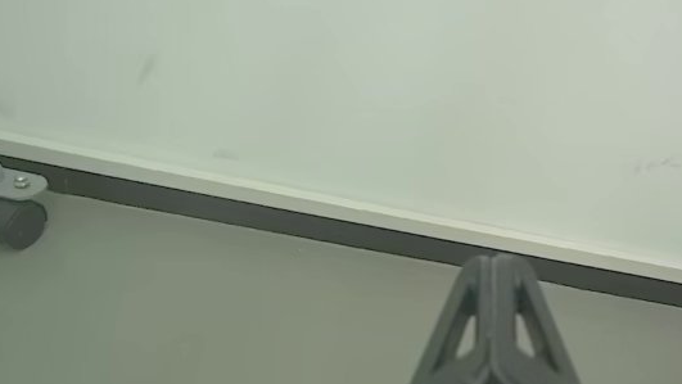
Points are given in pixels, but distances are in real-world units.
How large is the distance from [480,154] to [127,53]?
0.39 m

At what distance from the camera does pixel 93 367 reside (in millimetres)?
640

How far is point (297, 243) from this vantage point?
801 mm

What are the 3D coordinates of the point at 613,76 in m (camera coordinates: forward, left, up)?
(0.624, -0.285, 0.125)

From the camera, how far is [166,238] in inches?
31.10

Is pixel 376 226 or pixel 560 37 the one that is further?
pixel 376 226

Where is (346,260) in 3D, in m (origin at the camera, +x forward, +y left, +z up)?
(0.783, -0.009, -0.084)

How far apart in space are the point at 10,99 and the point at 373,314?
0.46 meters

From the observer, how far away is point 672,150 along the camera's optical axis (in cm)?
65.1

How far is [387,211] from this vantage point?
760mm

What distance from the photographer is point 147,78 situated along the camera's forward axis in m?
0.73

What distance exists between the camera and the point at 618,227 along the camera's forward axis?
71.8cm

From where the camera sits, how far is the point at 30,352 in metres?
0.65

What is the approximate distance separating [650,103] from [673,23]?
0.283 ft

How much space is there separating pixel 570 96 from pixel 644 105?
8.1cm

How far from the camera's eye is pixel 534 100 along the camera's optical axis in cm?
65.6

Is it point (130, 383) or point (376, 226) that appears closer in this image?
point (130, 383)

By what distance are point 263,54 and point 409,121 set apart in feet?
0.54

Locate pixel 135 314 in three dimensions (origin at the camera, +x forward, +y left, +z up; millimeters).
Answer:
(697, 207, -128)

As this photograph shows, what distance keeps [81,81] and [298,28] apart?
0.818ft
